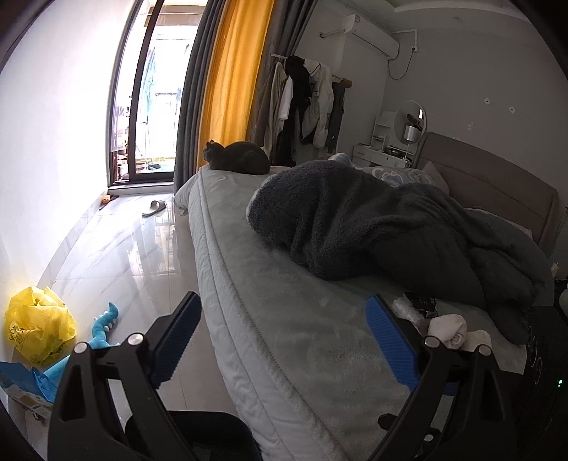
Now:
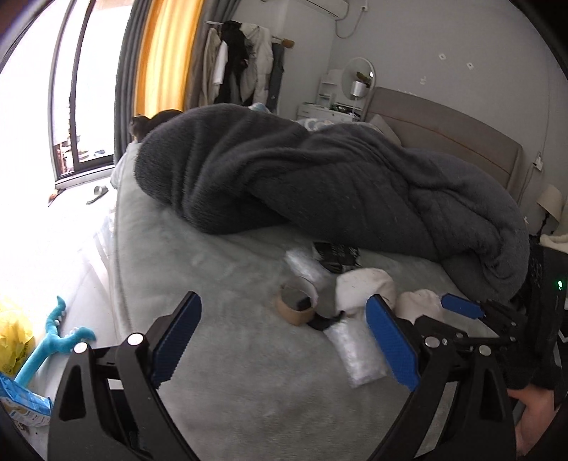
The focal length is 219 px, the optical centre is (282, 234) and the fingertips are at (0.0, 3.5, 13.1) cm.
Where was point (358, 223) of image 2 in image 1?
[436, 277]
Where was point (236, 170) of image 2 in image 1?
[365, 232]
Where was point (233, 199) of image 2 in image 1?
[351, 253]
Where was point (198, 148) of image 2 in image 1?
[324, 203]
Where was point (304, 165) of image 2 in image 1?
[405, 229]
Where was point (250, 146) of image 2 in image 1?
[369, 210]
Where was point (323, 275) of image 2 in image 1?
[420, 319]
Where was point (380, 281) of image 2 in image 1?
[460, 323]
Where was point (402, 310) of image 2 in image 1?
[468, 343]
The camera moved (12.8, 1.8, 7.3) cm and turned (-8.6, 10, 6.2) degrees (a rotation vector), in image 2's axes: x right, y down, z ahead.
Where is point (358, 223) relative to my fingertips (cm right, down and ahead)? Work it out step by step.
In image 1: (436, 277)
Lens distortion: too large to triangulate
Depth ≈ 34.4 cm
Right of the camera ≈ 12.6 cm
Down from the camera ≈ -1.8 cm
From the fingertips = (right, down, depth) - fingertips = (12.6, -1.8, 34.4) - (0.0, 3.5, 13.1) = (12.6, -5.3, 21.3) cm
Between the fingers? no
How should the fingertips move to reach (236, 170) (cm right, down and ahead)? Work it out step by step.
In image 1: (365, 232)
Lens distortion: too large to triangulate
Depth ≈ 26.8 cm
Right of the camera ≈ -5.8 cm
Down from the camera ≈ -8.3 cm
From the fingertips = (right, down, depth) - fingertips = (-5.8, -8.3, 26.8) - (0.0, 3.5, 13.1) = (-5.8, -11.8, 13.7) cm
Between the fingers? no
